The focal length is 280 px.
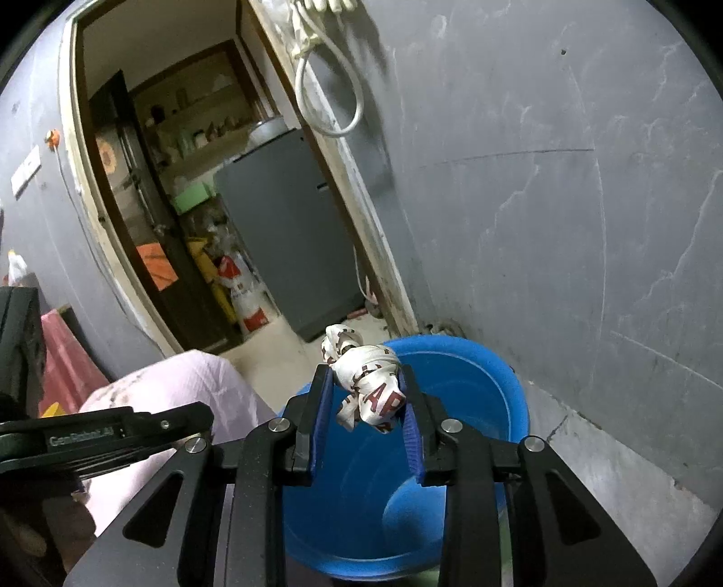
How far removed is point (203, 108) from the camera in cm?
138.1

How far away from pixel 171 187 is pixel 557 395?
88.81 inches

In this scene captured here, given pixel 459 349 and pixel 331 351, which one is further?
pixel 459 349

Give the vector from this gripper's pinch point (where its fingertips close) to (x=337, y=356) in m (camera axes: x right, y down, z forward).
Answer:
(-0.011, -0.011, -0.004)

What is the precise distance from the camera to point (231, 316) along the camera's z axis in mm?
1558

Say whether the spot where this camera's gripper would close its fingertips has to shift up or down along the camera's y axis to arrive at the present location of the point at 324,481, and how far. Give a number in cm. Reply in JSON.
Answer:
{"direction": "down", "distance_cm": 19.1}

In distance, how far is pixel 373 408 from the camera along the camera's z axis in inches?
3.65

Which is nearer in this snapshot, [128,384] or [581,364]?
[128,384]

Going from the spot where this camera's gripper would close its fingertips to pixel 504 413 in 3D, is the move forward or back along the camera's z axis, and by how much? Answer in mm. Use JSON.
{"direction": "forward", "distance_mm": 64}

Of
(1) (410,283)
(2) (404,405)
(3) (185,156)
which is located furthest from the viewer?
(3) (185,156)

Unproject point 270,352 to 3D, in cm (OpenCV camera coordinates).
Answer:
(-43.9, 25.8, 132.3)

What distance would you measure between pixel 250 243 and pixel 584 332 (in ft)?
3.526

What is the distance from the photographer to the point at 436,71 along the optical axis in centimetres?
36.9

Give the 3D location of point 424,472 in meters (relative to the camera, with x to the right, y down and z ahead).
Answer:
(0.018, 0.046, 0.063)

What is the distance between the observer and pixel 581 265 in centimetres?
34.1

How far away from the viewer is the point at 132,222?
3.622 ft

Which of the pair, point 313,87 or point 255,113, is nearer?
point 313,87

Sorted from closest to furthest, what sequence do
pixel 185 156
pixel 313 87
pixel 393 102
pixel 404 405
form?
pixel 404 405 < pixel 393 102 < pixel 313 87 < pixel 185 156

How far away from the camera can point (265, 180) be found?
96.0cm

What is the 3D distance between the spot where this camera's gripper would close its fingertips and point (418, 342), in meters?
0.200

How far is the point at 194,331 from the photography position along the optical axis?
1.423 meters

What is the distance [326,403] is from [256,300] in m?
1.604

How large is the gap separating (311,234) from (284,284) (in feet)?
0.762

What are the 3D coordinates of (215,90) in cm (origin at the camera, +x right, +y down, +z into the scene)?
(-101.9, -149.6, 135.3)

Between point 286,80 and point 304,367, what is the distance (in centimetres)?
105.7

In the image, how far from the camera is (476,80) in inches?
12.50

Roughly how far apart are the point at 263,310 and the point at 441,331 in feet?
3.687
